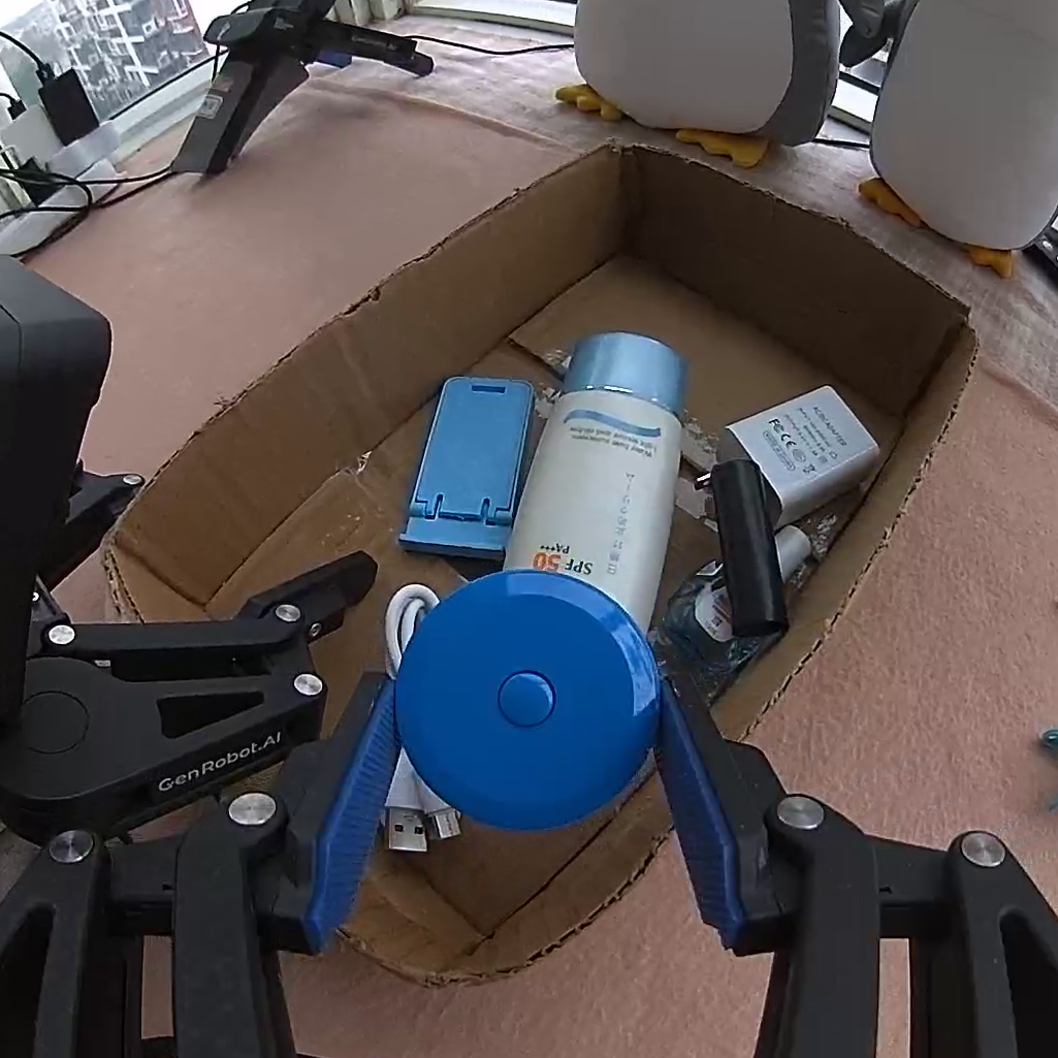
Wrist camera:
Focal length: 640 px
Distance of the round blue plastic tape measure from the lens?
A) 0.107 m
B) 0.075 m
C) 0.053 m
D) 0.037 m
A
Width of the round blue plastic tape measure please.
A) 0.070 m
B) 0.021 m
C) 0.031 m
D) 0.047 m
D
